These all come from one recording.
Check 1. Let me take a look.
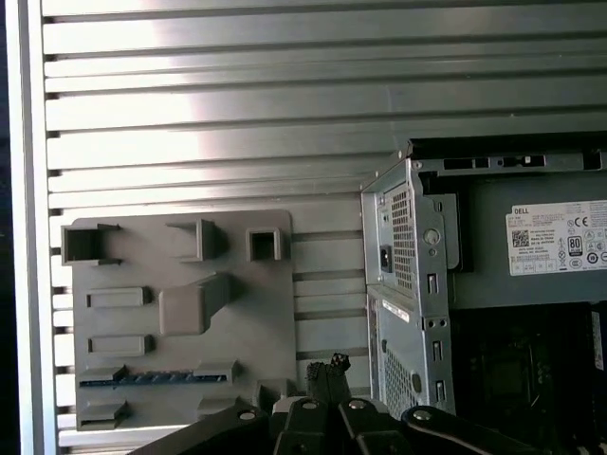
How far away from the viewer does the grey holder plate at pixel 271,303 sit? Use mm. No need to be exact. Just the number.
373

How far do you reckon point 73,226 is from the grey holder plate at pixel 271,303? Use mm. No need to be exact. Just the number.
194

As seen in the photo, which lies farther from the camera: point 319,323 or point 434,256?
point 319,323

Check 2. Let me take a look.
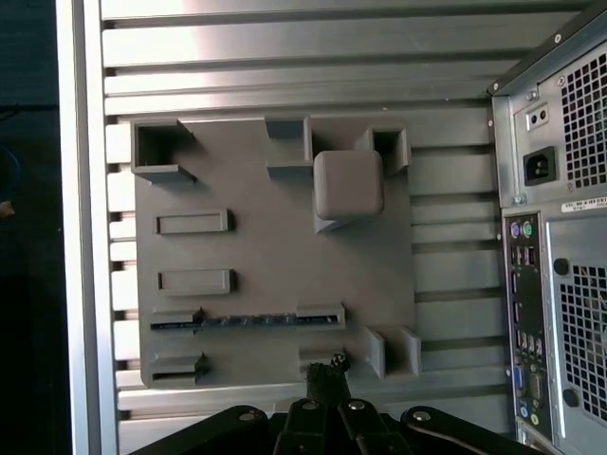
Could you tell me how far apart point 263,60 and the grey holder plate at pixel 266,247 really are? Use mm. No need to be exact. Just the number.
154

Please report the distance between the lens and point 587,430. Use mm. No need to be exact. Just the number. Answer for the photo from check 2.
222

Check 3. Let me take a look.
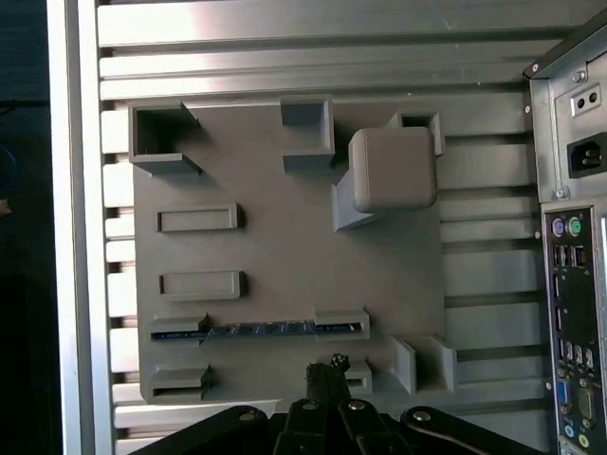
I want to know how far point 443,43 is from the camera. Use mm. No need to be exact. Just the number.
281

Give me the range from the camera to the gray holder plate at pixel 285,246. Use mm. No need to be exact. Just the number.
266

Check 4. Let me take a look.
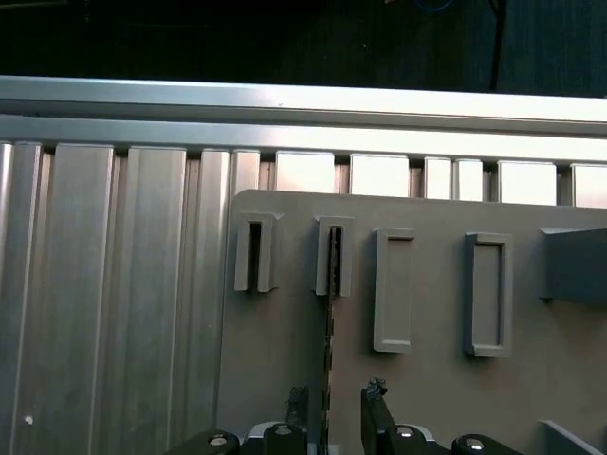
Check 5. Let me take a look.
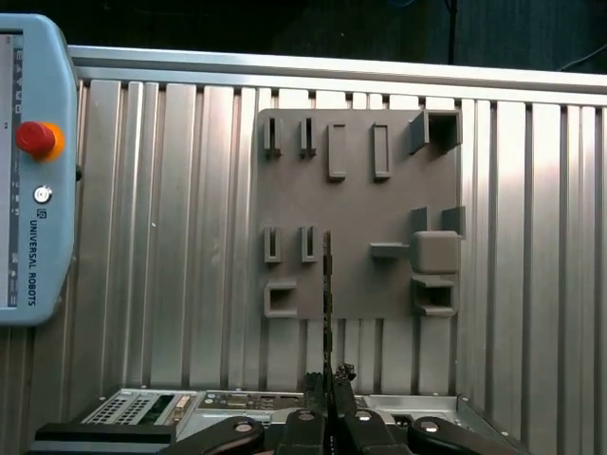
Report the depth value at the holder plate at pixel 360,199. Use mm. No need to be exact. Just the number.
387

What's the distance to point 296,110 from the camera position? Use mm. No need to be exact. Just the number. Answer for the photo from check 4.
198

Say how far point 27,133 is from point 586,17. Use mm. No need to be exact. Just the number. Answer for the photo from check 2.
1334

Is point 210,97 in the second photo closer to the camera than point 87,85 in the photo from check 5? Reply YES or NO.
YES

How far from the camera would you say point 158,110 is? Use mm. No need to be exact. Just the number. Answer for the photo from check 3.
233

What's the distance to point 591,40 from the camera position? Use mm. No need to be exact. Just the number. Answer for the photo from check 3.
221

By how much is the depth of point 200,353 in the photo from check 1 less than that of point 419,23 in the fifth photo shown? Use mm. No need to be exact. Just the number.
854

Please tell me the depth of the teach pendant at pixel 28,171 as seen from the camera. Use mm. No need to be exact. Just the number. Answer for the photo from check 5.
345

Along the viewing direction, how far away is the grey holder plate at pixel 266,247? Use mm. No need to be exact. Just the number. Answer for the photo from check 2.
296

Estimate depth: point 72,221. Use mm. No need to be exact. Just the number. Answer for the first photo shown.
374

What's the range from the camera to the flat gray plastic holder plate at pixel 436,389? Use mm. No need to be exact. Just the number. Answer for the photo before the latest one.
187

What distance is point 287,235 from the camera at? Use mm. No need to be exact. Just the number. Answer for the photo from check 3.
266

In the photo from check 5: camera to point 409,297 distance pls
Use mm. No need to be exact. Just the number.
387

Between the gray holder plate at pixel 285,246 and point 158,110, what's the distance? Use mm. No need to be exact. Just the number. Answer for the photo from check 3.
121

